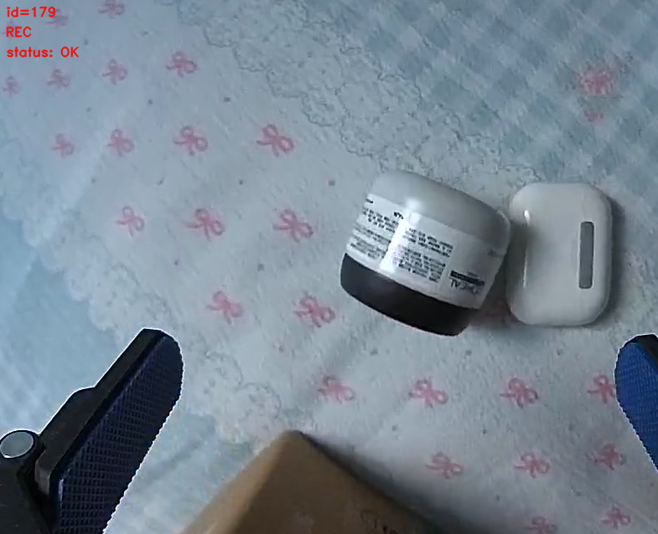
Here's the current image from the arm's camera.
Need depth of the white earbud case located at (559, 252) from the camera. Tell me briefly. Estimated at 186 mm.
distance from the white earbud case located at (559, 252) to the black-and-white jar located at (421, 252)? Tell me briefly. About 63 mm, straight-line.
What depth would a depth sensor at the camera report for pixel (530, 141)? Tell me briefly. Somewhere near 197 mm.
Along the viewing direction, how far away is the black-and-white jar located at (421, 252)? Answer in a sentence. That's 164 mm.
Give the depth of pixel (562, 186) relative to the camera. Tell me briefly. Maybe 187 mm.
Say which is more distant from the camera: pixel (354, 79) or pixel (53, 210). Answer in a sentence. That would be pixel (53, 210).
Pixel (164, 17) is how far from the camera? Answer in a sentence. I'd say 224 mm.
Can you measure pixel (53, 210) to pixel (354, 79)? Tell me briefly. roughly 170 mm
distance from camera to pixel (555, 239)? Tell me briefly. Maybe 186 mm.
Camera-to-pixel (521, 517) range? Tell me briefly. Depth: 216 mm.
